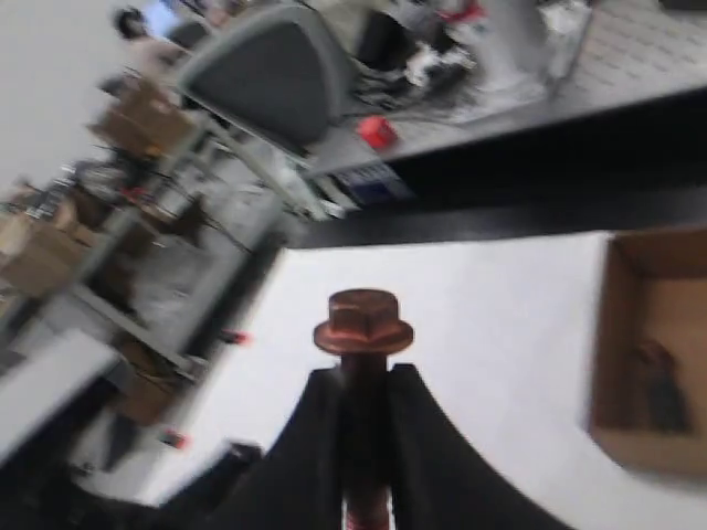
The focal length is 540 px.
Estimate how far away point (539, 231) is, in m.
0.546
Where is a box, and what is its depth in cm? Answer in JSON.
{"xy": [654, 289], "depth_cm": 41.8}
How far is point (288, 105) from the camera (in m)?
1.246
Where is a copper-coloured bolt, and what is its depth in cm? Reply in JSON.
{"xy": [365, 330], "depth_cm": 9.7}
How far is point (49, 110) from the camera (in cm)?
317.9
